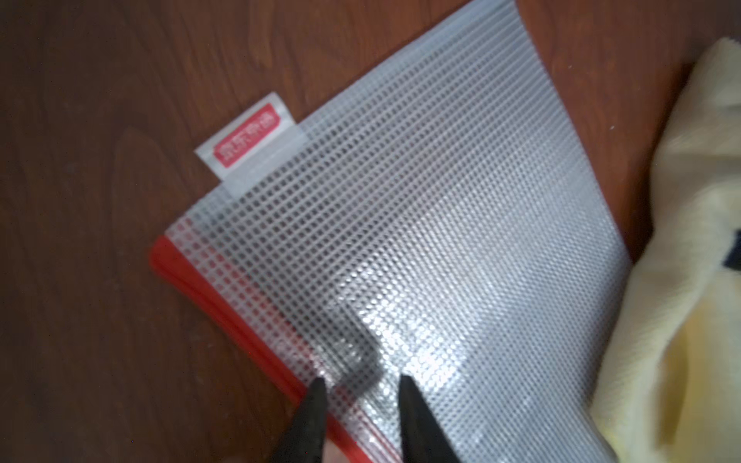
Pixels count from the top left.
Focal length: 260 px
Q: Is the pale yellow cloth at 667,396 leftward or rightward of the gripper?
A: right
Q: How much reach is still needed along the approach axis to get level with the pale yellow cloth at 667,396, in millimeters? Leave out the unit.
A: 32
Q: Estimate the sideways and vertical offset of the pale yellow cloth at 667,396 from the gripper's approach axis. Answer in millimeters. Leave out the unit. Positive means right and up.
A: (176, -59)
